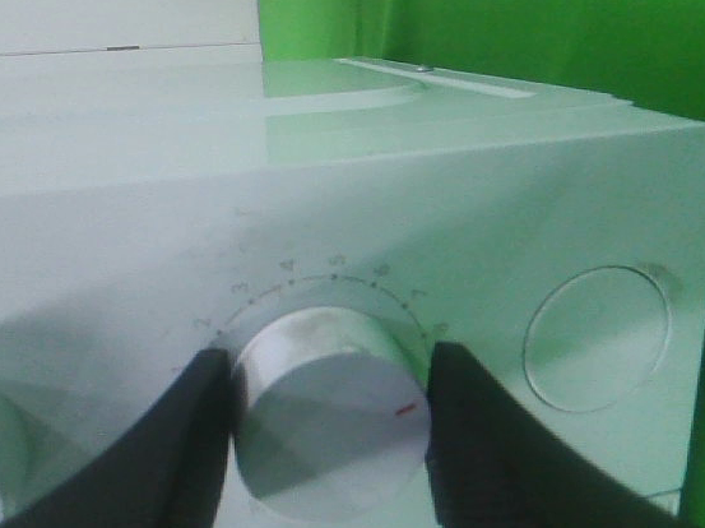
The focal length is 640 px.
A grasp on the round flush button requires a jaw opening of about 3.4 cm.
The physical width of the round white dial comes out to 3.3 cm.
The round flush button sits 13.4 cm from the camera.
